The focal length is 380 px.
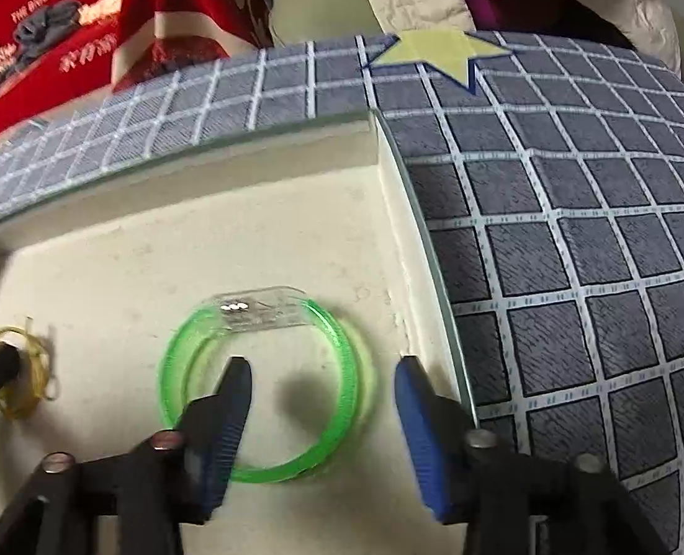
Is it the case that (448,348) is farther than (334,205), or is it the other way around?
(334,205)

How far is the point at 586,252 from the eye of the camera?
15.3 centimetres

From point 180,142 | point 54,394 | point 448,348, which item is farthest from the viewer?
point 180,142

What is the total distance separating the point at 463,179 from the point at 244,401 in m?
0.145

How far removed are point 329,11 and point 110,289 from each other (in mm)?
476

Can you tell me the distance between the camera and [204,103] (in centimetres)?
24.7

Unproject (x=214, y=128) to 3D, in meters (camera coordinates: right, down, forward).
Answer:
(-0.083, -0.098, 0.229)

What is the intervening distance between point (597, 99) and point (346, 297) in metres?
0.236

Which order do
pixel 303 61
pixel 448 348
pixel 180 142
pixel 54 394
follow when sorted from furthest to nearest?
pixel 303 61
pixel 180 142
pixel 54 394
pixel 448 348

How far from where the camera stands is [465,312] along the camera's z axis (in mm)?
147

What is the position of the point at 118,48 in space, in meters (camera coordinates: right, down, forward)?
(-0.459, -0.480, 0.591)

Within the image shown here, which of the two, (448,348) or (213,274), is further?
(213,274)

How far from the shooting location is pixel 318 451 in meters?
0.116

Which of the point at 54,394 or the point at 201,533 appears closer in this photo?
the point at 201,533

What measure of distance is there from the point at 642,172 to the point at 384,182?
165 millimetres

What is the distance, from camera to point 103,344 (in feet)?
0.508

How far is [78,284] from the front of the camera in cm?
17.5

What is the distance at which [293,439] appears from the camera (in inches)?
5.07

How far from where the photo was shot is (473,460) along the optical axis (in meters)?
0.072

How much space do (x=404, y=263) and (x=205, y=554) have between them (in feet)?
0.467

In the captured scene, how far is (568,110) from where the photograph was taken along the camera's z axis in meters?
0.203

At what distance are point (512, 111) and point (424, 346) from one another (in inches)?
6.45

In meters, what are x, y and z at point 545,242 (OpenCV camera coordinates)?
(0.094, -0.016, 0.158)
